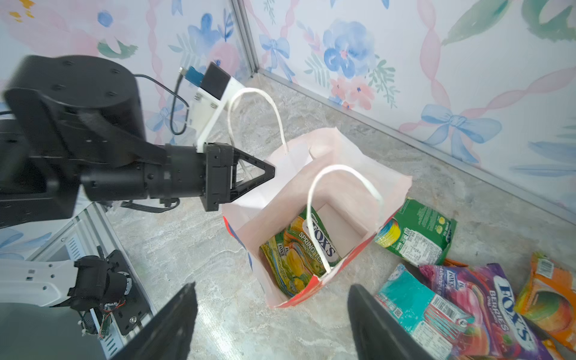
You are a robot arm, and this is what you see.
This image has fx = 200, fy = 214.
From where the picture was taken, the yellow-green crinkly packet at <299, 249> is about forty-three centimetres away.
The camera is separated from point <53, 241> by sixty-one centimetres.
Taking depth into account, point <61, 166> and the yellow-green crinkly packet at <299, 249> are thirty-eight centimetres apart.
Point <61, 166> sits seventeen centimetres from the camera.
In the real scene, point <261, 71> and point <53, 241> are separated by eighty-seven centimetres, point to point.
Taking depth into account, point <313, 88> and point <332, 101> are nine centimetres apart.
